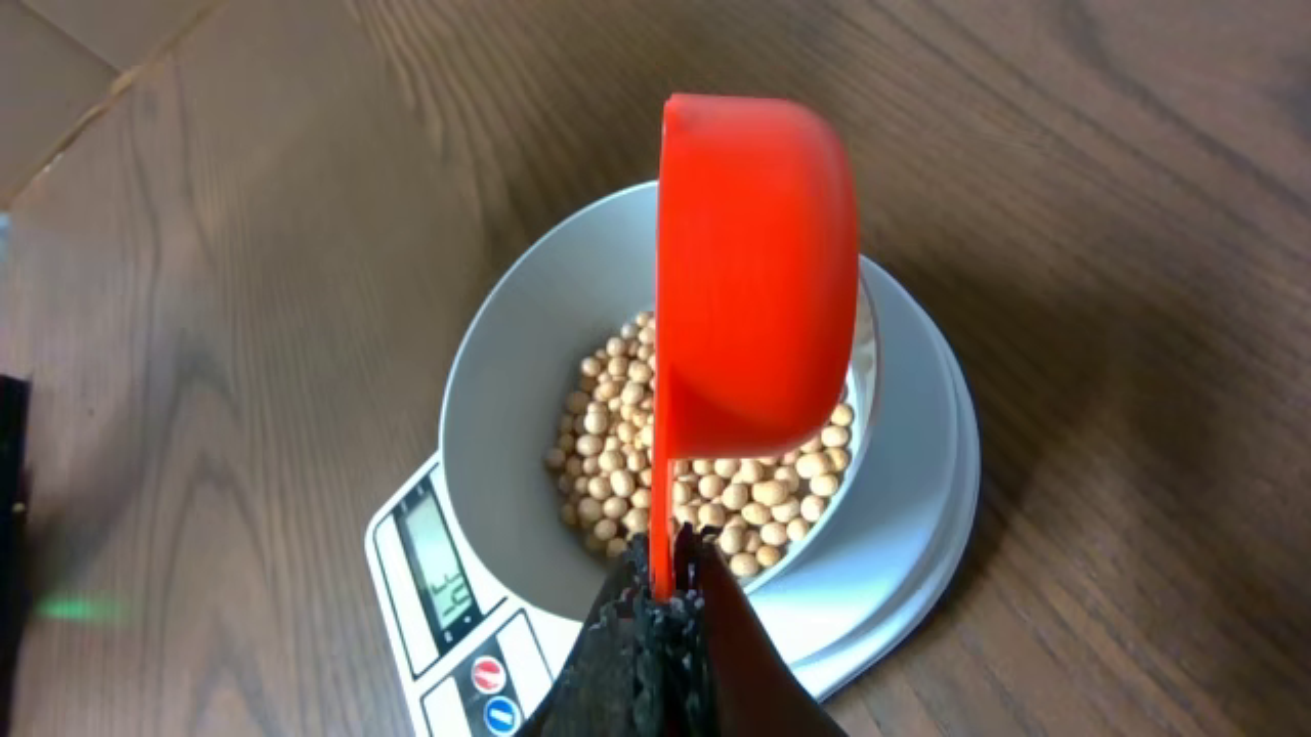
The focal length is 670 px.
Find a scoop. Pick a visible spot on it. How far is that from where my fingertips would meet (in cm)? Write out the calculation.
Where the fingertips would meet: pixel (647, 608), depth ≈ 9.5 cm
Scoop: pixel (758, 258), depth ≈ 9.3 cm
Forward = object depth − fingertip depth = 9.3 − 9.5 = -0.2 cm
Right of the fingertips ≈ 1.6 cm
Down from the fingertips ≈ -5.0 cm
Total distance = √(forward² + right² + down²) = √((-0.2)² + 1.6² + (-5.0)²) = 5.3 cm
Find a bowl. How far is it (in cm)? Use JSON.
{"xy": [576, 287], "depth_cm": 20.7}
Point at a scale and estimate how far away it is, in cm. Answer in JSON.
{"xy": [480, 645], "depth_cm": 22.8}
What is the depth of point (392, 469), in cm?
30.7
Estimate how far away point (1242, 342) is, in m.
0.184
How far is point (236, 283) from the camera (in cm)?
44.0
